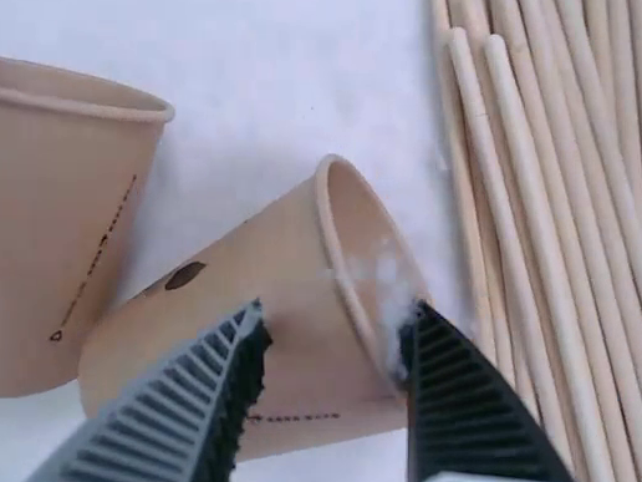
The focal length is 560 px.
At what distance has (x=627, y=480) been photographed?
176 mm

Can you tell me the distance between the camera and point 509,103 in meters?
0.164

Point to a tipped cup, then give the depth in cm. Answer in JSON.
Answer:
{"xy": [271, 258], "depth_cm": 13.3}

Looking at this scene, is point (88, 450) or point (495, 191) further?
point (495, 191)

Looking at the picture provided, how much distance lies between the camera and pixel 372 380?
0.414ft

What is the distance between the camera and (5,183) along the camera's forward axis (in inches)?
4.90

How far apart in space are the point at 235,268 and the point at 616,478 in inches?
5.22

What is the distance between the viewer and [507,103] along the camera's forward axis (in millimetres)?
164

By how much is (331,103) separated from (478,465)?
0.382 feet

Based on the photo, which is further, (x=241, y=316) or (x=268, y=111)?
(x=268, y=111)

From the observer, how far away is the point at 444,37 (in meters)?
0.166

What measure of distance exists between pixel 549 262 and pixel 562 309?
0.015 meters

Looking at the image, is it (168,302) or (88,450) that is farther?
(168,302)

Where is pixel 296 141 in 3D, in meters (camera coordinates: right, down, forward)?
(-0.008, -0.032, 0.178)

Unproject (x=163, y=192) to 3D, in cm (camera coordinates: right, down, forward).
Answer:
(-5.2, -1.6, 18.4)

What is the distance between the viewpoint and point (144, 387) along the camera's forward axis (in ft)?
0.332

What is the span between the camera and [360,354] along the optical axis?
123mm

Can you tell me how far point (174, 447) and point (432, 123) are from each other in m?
0.122
